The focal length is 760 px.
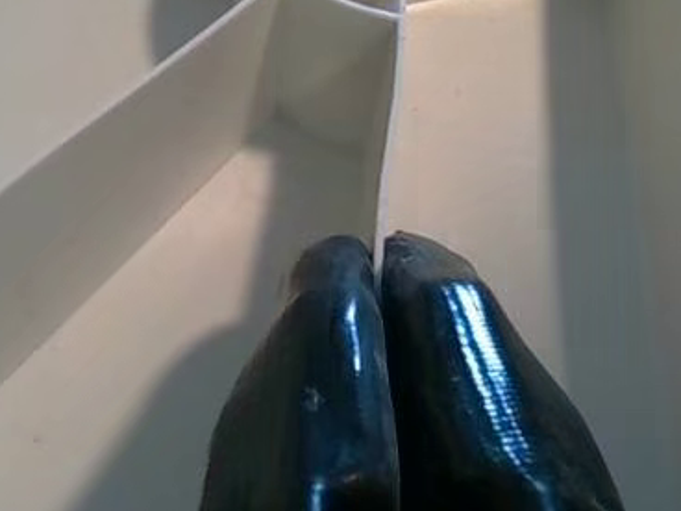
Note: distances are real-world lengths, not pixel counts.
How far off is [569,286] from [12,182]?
86mm

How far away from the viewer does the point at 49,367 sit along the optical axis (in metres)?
0.11

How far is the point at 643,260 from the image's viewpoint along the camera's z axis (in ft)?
0.41

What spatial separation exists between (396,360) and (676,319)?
0.06 m

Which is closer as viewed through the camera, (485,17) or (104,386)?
(104,386)

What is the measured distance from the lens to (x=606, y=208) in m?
0.14

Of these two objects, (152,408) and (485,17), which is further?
(485,17)

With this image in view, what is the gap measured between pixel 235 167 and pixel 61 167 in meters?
0.04

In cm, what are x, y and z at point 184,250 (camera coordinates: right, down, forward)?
(-2.5, -0.1, 12.1)

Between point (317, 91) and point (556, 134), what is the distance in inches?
1.86

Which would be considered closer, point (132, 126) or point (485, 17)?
point (132, 126)

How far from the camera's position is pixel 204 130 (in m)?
0.12

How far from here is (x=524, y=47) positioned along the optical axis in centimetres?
14.5

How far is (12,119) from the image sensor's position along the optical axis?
5.14 inches

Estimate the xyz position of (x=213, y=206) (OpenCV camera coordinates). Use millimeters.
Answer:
(-21, -8, 124)

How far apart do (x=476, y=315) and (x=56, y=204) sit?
5.9 cm

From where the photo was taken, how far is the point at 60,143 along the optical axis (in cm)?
9.0

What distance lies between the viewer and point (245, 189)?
126 mm

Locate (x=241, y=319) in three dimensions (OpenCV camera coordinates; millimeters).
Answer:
(-15, 10, 115)

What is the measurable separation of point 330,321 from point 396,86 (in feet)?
0.19

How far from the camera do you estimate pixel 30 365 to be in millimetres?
109
